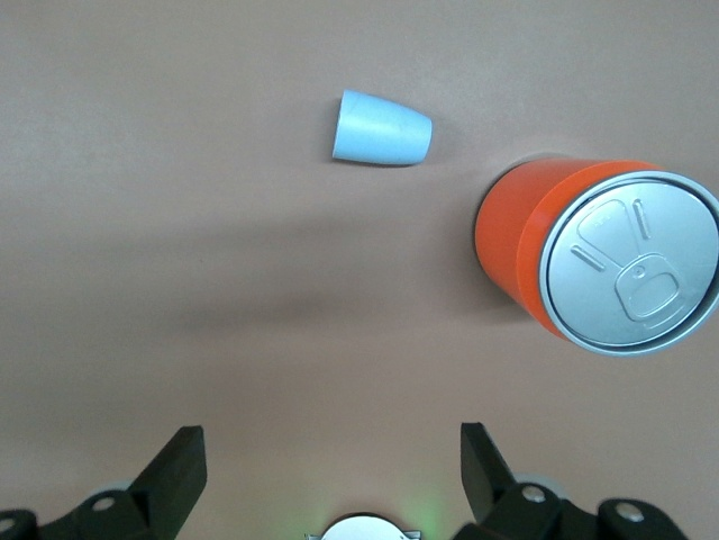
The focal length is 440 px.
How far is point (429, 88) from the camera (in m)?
0.522
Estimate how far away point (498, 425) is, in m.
0.645
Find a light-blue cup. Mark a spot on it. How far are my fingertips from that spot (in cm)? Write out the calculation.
Where the fingertips would meet: pixel (333, 430), depth ≈ 16.4 cm
Light-blue cup: pixel (380, 132), depth ≈ 48.2 cm
Ahead = object depth − fingertip depth = 48.2 − 16.4 = 31.8 cm
Right of the fingertips ≈ 3.1 cm
Down from the fingertips ≈ -21.5 cm
Straight-line distance = √(ahead² + right² + down²) = √(31.8² + 3.1² + (-21.5)²) = 38.5 cm
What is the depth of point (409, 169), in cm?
54.9
